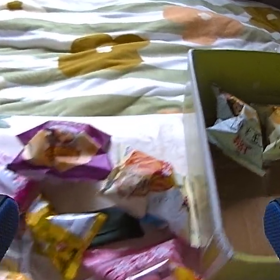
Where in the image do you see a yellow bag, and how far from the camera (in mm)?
(67, 236), 325 mm

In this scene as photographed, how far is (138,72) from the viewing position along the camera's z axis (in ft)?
2.918

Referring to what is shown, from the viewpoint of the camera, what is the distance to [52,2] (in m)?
1.117

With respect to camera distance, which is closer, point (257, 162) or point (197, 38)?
point (257, 162)

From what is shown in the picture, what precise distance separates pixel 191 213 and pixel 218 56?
251 mm

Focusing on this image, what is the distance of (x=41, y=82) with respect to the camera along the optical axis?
86.6 cm

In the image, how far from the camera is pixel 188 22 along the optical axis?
41.06 inches

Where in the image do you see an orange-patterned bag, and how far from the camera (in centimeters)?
(143,181), 33.6 centimeters

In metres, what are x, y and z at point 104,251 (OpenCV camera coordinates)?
(-0.043, 0.139, 0.344)

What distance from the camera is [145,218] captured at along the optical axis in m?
0.356

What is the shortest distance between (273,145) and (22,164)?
36.4 cm

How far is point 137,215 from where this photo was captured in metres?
0.352

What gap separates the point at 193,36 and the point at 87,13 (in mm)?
437

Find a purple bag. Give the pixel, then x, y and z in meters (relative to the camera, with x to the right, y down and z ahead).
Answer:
(63, 153), at (-0.101, 0.018, 0.378)

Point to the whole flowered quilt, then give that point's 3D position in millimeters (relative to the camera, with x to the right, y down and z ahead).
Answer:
(49,53), at (-319, -297, 953)

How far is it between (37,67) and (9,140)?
489 millimetres

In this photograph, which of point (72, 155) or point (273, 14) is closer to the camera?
point (72, 155)

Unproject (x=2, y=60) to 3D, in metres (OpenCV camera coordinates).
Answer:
(-0.487, -0.273, 0.920)

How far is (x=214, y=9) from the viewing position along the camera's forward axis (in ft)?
3.947

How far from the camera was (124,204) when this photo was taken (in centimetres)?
34.1

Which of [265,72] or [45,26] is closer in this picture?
[265,72]
